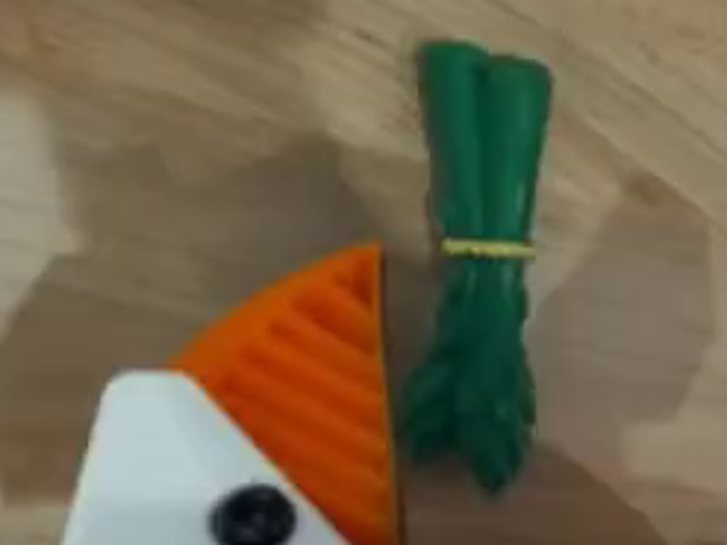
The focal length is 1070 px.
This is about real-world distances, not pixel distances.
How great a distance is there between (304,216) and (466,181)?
0.04m

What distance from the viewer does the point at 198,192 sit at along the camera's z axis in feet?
0.77

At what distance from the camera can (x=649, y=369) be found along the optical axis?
0.910 feet

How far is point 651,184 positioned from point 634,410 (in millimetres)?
59

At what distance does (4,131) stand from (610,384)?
15.7 cm

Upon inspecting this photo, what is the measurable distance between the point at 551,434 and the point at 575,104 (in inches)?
3.25

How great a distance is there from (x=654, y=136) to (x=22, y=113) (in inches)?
6.15

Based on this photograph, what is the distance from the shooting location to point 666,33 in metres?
0.28

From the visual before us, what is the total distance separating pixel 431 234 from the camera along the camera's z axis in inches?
9.94

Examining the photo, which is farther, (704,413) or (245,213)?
(704,413)

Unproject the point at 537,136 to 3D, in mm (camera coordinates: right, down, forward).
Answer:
(40, -31, 245)

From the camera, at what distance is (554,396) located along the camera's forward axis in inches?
10.50

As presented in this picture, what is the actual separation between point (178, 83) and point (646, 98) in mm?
121

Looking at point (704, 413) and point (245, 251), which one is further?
point (704, 413)

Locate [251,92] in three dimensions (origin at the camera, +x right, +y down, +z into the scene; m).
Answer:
(-0.025, -0.039, 0.238)

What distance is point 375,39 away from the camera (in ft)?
0.81

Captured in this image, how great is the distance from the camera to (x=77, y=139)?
0.22 meters

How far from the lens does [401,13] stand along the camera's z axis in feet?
0.82

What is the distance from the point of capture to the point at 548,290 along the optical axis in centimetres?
26.6

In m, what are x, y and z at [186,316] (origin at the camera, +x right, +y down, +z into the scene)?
(-0.038, 0.010, 0.232)
